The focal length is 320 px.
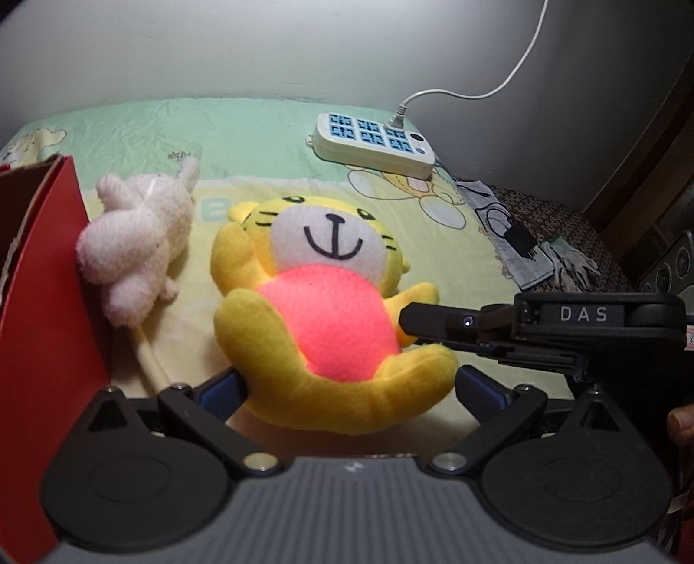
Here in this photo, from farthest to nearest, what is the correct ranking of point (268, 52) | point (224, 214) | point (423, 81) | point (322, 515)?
point (423, 81) → point (268, 52) → point (224, 214) → point (322, 515)

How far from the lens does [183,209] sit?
21.2 centimetres

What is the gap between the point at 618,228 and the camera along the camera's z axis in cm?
98.8

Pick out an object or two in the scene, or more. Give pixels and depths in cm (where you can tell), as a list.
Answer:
- black cable (485, 217)
- yellow tiger plush (330, 304)
- white power strip (375, 145): 39.3 cm
- red cardboard box (48, 304)
- white plush toy (139, 247): 16.1 cm

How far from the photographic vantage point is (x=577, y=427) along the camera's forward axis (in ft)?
0.21

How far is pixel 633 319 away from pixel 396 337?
112 mm

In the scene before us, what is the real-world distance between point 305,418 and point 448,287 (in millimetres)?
228

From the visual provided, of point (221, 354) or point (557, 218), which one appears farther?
point (557, 218)

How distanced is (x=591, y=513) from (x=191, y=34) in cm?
60.8

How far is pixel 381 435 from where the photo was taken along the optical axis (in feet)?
0.69

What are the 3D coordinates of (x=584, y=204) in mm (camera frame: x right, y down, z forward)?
(877, -327, 998)

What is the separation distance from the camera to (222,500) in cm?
4.5

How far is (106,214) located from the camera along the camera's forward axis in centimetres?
14.5

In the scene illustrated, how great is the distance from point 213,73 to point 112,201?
1.328 ft

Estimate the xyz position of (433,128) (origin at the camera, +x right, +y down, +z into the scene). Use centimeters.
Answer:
(16.6, -34.8, 62.9)

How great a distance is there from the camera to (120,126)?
33.3cm

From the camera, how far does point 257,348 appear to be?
0.368 feet

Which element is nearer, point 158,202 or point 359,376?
point 359,376
